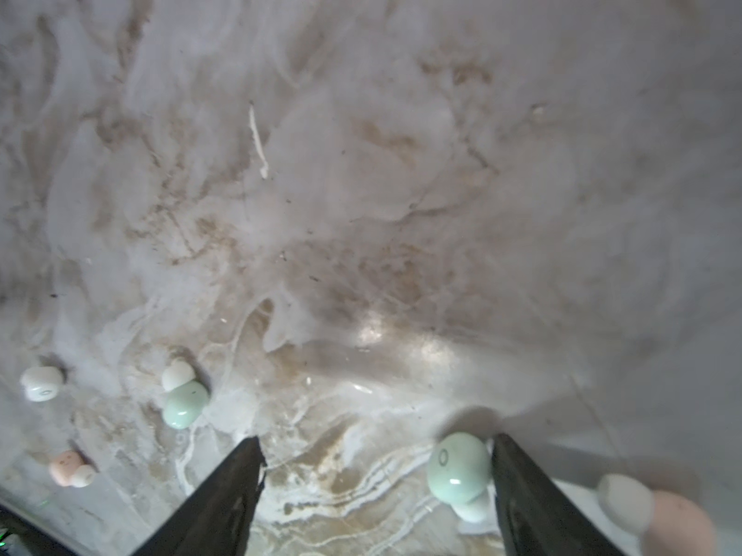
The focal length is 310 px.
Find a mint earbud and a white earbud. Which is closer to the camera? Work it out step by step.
Mint earbud: pixel (459, 469), depth: about 9.1 cm
White earbud: pixel (41, 382), depth: about 17.4 cm
Compare the depths: 9.1 < 17.4
Closer: mint earbud
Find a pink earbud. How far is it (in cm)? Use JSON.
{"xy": [661, 517], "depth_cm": 7.4}
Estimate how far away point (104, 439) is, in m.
0.194
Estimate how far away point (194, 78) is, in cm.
9.3
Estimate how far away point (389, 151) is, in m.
0.080
